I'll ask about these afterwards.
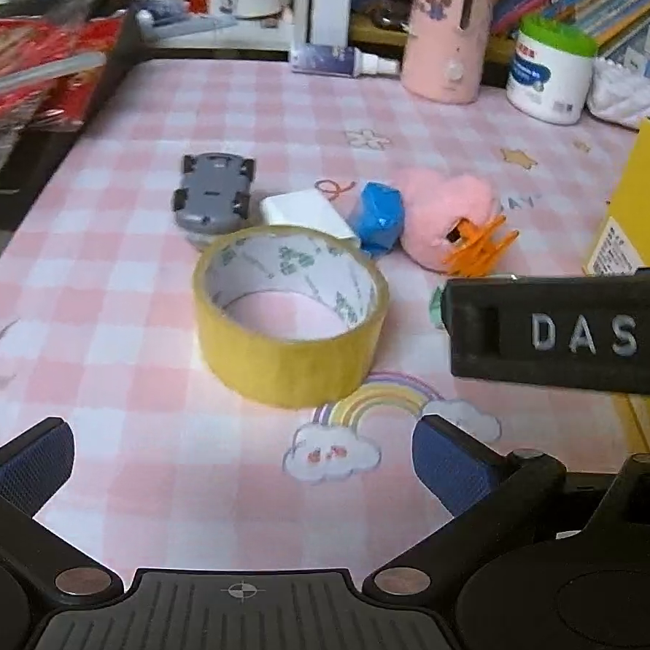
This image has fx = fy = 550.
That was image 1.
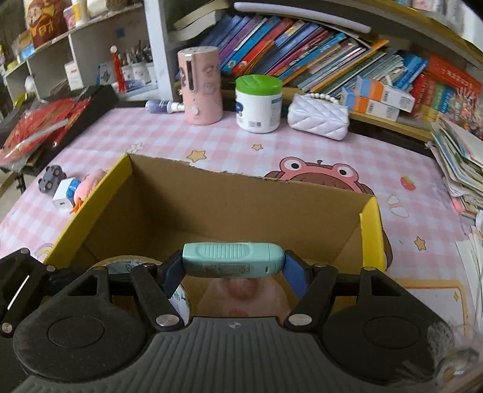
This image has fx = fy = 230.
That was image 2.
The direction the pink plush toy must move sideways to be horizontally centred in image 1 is left.
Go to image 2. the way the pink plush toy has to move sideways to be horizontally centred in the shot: right.
